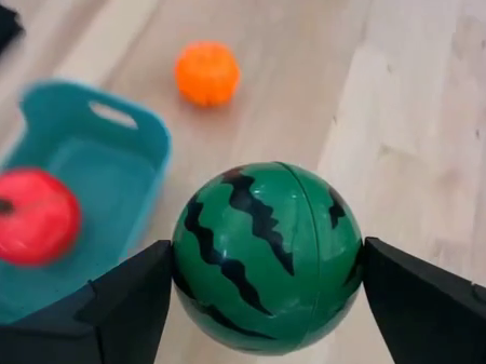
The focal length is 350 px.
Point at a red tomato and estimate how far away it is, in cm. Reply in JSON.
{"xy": [26, 217], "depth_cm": 19.3}
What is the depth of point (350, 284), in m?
0.094
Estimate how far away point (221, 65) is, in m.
0.268
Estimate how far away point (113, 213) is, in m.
0.255
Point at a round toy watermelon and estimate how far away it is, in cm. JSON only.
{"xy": [268, 242], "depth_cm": 8.7}
